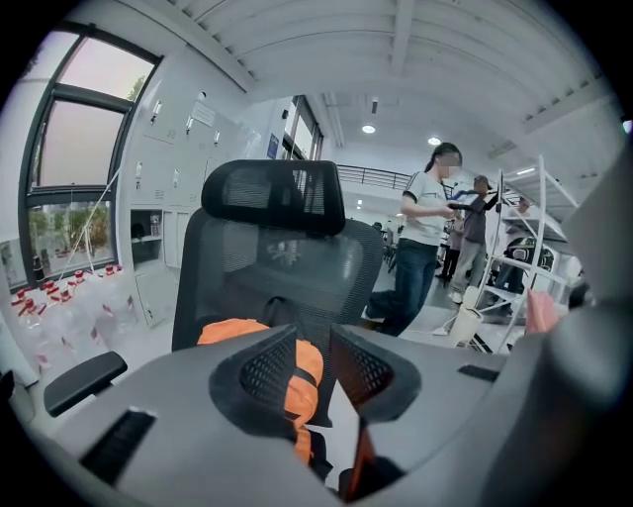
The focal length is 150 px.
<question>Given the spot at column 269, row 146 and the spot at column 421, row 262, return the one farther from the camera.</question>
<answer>The spot at column 269, row 146</answer>
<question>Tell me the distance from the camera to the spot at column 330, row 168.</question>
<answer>27.1cm</answer>
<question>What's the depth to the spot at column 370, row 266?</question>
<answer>29.9cm</answer>
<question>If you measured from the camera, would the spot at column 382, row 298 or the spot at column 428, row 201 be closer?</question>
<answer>The spot at column 428, row 201</answer>
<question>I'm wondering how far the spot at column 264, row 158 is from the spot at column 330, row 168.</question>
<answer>264.5cm</answer>
